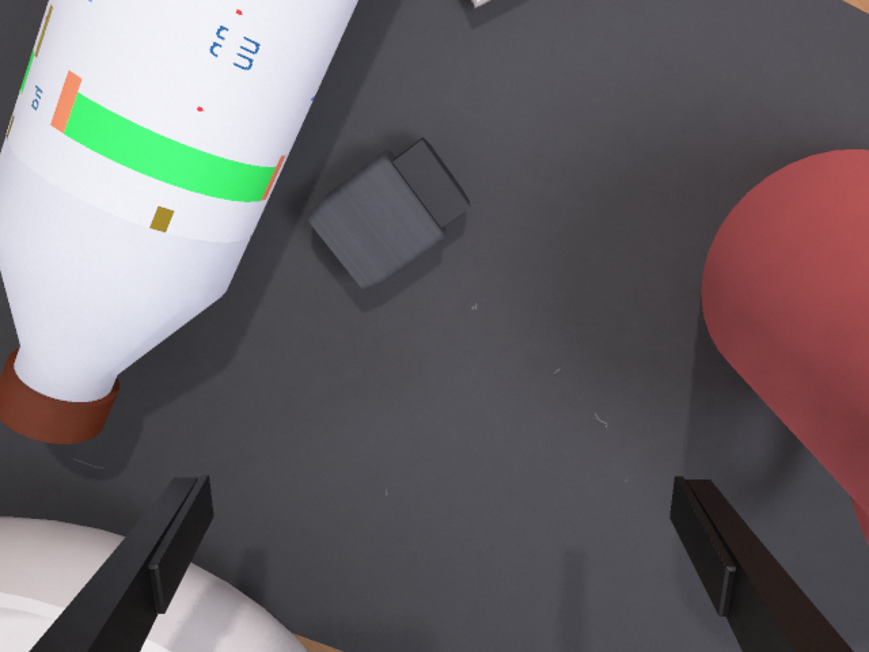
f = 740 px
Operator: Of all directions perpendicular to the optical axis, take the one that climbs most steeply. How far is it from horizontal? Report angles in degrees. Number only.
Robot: 20
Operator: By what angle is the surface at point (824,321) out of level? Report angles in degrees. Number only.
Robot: 90
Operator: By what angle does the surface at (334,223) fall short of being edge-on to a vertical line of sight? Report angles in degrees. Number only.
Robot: 86
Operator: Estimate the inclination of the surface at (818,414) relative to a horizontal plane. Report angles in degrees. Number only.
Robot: 90
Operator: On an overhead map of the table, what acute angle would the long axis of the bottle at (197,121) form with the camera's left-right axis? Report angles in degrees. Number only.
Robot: 62
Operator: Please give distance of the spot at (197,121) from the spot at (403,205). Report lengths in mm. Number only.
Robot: 64
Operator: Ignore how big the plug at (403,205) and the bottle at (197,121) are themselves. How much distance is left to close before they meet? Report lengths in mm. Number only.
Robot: 13
